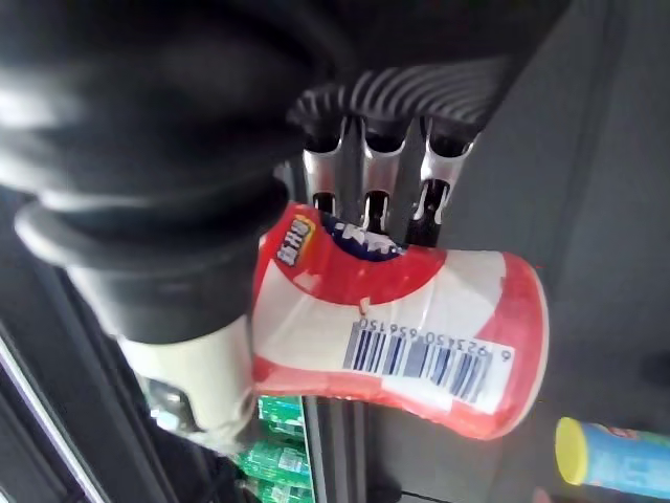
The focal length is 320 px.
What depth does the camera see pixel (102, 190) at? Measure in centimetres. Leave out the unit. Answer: 4.6
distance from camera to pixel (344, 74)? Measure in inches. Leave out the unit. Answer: 2.5
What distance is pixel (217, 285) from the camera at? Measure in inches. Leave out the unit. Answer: 2.5
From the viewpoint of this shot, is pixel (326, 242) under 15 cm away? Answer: yes
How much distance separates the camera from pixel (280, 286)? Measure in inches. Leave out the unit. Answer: 3.9
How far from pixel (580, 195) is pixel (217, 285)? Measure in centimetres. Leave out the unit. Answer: 45.4
